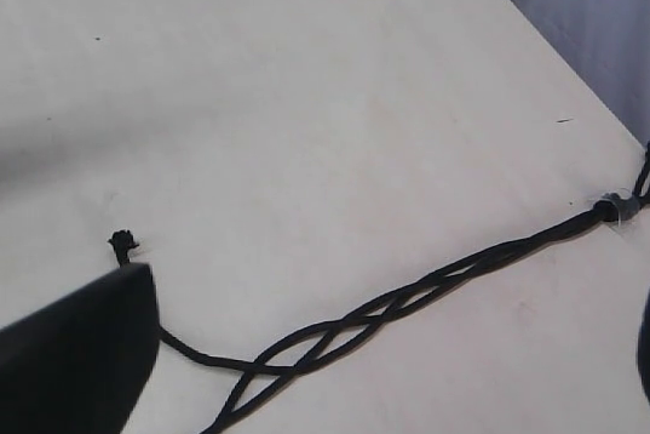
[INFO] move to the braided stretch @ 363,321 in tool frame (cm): left: 1.5, down: 20.9 and forward: 30.1
